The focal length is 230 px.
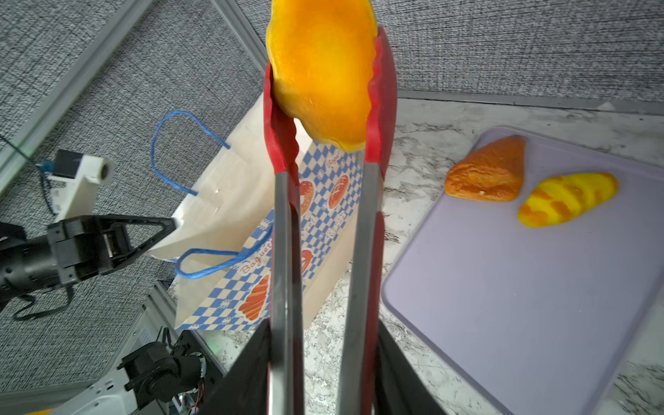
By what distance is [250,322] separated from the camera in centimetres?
31.5

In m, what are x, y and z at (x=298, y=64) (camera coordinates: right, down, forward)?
(-0.011, -0.056, 0.102)

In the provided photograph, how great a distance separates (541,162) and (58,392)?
1204 millimetres

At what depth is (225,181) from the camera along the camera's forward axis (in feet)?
1.16

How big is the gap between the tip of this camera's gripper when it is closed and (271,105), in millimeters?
93

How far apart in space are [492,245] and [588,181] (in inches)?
5.77

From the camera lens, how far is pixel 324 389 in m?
0.41

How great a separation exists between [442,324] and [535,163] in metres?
0.30

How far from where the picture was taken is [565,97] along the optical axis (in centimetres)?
43.0

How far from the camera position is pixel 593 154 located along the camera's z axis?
366 mm

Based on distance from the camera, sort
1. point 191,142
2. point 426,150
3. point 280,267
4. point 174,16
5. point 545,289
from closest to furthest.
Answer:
point 280,267 → point 545,289 → point 426,150 → point 174,16 → point 191,142

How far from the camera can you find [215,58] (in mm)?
697

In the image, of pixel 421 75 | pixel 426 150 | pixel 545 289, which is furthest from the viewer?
pixel 421 75

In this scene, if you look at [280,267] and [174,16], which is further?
[174,16]

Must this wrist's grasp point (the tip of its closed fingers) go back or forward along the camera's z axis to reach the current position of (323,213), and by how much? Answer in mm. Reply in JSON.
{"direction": "forward", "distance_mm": 234}

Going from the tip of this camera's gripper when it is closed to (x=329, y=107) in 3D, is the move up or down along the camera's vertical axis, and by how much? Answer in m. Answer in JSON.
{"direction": "up", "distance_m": 0.090}

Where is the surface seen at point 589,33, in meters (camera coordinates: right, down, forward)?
(0.398, -0.233, 0.346)

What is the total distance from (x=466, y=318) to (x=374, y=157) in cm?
38.5

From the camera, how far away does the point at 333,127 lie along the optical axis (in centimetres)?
10.7

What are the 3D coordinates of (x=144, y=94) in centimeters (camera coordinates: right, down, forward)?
(-45.8, -25.3, 59.2)

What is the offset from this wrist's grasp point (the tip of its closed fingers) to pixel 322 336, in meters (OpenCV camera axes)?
(-0.003, 0.189, 0.347)

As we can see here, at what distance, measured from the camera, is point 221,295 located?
24.8cm

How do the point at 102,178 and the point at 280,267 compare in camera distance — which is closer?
the point at 280,267

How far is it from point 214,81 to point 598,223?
2.973 feet

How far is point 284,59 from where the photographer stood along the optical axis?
0.332 ft

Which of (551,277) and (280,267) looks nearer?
(280,267)

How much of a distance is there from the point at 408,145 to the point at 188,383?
67.0 cm
